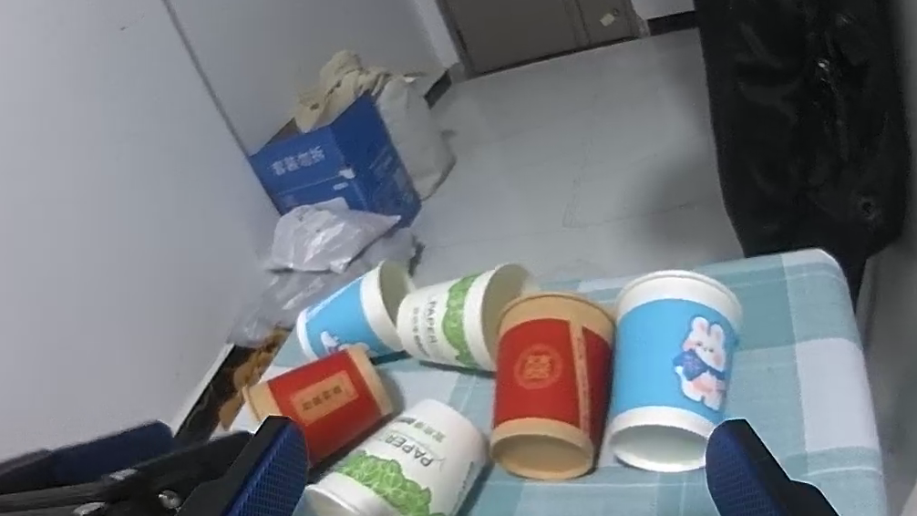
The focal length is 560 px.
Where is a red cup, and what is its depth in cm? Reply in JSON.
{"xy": [549, 378], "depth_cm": 26.4}
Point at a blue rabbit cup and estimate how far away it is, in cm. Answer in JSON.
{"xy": [669, 364], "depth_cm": 24.0}
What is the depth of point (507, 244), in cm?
127.8
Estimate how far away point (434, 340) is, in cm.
34.6
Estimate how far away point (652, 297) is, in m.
0.27
